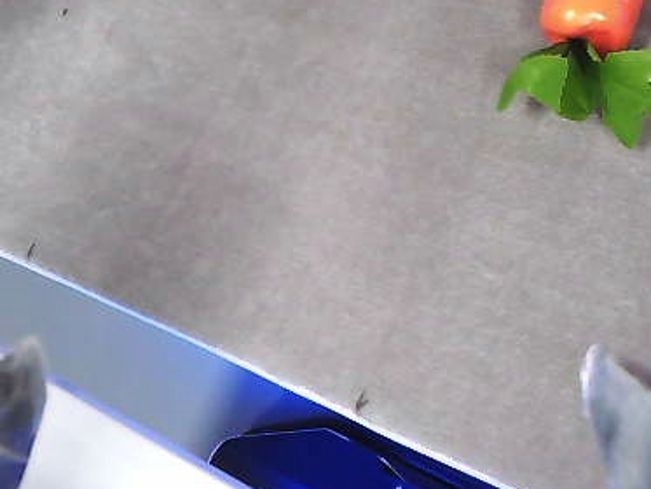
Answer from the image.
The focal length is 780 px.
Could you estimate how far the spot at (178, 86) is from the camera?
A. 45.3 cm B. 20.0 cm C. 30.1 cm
A
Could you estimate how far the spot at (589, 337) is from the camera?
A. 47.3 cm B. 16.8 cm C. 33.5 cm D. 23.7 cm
C
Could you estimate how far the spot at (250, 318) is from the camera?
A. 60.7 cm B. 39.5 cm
B
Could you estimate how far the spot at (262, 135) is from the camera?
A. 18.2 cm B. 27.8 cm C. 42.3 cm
C
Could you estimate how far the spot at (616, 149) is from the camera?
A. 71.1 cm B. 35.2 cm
B
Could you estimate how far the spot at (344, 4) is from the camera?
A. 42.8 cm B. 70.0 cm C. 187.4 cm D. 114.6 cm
A
